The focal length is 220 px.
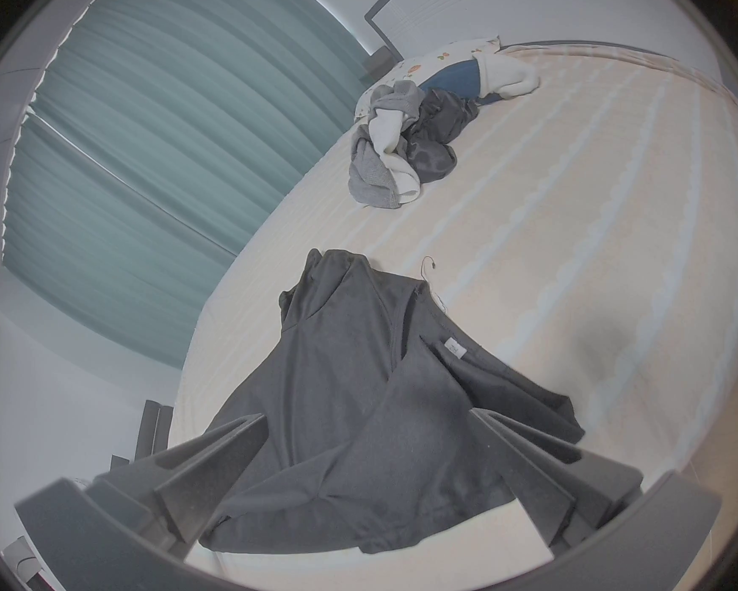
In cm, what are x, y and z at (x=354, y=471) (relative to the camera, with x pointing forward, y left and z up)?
(16.8, 1.3, -16.3)

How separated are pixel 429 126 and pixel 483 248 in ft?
0.934

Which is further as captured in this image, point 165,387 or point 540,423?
point 165,387

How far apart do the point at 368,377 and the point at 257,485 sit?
23.6 cm

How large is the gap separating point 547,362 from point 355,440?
0.179m

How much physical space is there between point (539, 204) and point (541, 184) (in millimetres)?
34

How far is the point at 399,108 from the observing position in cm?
27.8

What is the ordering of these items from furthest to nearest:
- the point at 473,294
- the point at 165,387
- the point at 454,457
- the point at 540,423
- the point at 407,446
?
the point at 165,387
the point at 473,294
the point at 407,446
the point at 454,457
the point at 540,423

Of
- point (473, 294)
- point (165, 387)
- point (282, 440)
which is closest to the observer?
point (473, 294)

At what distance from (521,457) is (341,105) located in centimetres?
176.2

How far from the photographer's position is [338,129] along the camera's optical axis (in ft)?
4.209

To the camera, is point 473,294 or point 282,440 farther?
point 282,440

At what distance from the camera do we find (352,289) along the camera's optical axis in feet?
0.973

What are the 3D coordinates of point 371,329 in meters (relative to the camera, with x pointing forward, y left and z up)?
(0.243, -0.003, -0.038)

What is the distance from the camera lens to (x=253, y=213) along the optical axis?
1.397 metres

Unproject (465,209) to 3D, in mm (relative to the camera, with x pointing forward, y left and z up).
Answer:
(250, -119, 106)

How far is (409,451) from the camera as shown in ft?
0.494

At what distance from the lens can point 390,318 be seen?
226 mm

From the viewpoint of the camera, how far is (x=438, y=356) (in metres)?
0.180

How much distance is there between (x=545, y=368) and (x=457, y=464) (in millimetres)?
93

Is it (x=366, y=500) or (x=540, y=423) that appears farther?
(x=366, y=500)

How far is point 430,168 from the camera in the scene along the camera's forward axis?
307 millimetres

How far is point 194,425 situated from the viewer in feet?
1.576
